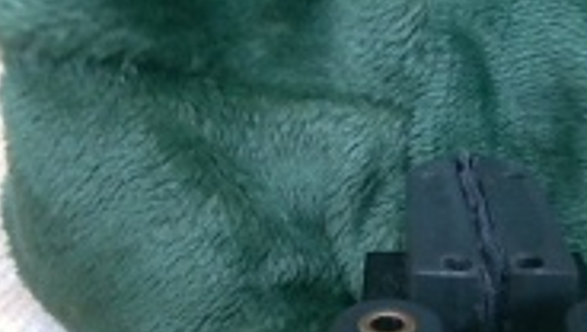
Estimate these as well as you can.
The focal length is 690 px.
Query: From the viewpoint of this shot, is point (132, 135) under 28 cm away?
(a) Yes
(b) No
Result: a
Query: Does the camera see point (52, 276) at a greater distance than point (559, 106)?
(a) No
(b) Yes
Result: b
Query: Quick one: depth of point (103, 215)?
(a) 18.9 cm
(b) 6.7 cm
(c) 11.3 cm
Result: c
